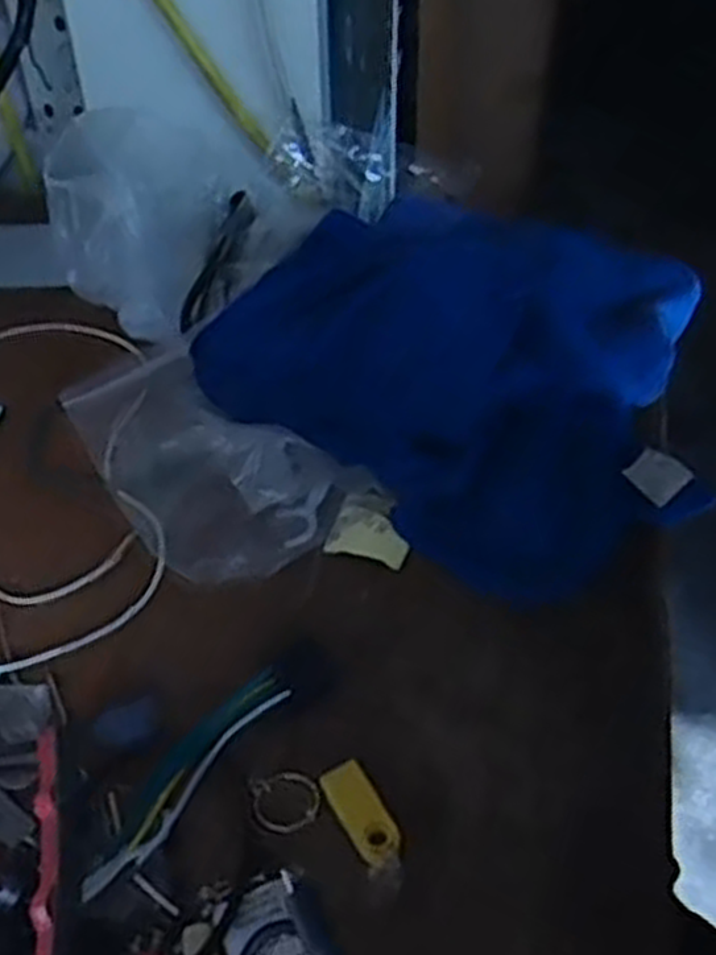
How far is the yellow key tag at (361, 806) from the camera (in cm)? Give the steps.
Edges: (334, 767), (389, 860)
Actual size ≈ 4.0 cm
Size in the image = √((389 - 334)² + (860 - 767)²) = 108 px
Focal length ≈ 1050 px
Distance from the camera = focal length × actual size / size in the image = 1050 × 4.0 / 108 = 38.9 cm
